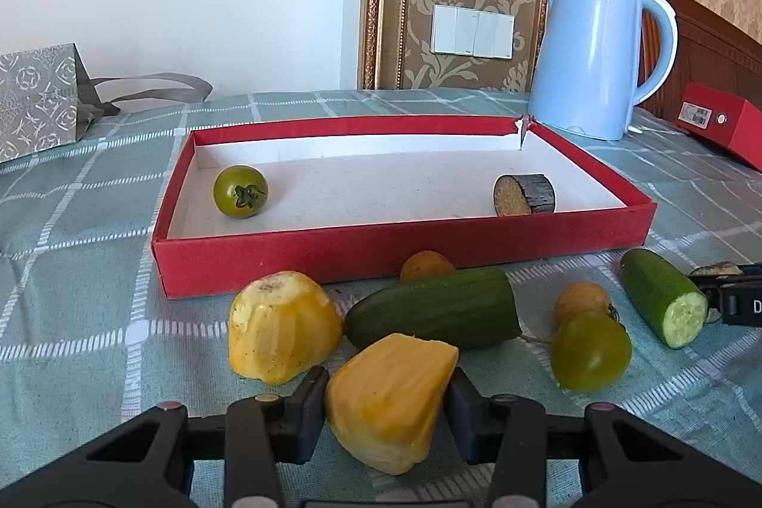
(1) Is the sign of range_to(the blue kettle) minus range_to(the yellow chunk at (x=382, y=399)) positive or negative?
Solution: Positive
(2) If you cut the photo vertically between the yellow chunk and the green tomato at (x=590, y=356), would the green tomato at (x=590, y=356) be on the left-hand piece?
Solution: No
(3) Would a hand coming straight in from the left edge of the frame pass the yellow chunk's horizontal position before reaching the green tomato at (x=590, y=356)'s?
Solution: Yes
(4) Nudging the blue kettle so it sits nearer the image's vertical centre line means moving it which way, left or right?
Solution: Left
